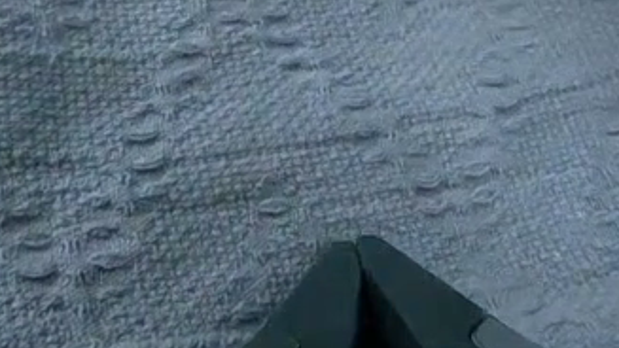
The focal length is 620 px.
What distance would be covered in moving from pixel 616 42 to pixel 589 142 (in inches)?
1.03

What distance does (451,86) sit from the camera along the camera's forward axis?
123 mm

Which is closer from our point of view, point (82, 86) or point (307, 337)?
point (307, 337)

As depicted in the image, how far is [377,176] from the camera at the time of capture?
114 mm

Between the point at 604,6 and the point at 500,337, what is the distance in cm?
9.7

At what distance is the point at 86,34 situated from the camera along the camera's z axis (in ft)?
0.37

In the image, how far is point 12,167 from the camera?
0.338ft

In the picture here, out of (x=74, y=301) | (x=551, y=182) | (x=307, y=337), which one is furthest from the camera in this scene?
(x=551, y=182)

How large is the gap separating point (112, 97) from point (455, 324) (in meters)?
0.07

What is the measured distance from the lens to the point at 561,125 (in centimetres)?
12.4

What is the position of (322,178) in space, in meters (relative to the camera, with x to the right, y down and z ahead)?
(0.002, 0.001, 0.112)

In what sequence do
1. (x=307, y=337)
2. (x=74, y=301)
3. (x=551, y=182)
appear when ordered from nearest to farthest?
(x=307, y=337) → (x=74, y=301) → (x=551, y=182)

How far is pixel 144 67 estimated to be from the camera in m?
0.11

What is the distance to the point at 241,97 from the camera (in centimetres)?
11.5

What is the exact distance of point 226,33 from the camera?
4.68 inches

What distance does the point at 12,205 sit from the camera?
0.10m

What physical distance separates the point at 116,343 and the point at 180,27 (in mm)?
59

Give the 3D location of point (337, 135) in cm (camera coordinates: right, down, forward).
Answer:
(0.5, -0.7, 11.5)

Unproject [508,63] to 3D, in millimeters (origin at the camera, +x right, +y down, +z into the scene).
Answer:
(41, -23, 127)

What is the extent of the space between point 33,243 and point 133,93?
0.102 ft

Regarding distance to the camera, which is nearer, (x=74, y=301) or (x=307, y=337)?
(x=307, y=337)
